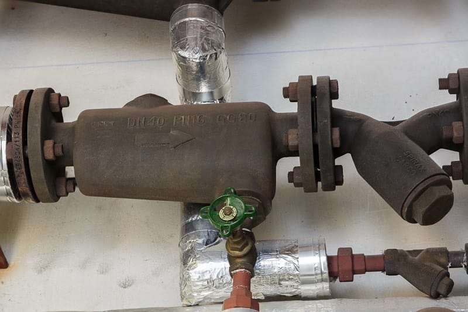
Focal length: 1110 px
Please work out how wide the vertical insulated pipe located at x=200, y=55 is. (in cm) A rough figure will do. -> approximately 8 cm
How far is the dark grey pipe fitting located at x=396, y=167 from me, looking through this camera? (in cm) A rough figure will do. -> approximately 141 cm
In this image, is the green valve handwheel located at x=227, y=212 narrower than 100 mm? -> yes
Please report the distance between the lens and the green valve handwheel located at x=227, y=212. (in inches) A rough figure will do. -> approximately 54 in
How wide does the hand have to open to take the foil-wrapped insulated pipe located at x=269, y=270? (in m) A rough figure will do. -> approximately 0.07 m
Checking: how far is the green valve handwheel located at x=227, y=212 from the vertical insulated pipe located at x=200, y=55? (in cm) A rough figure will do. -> approximately 33 cm
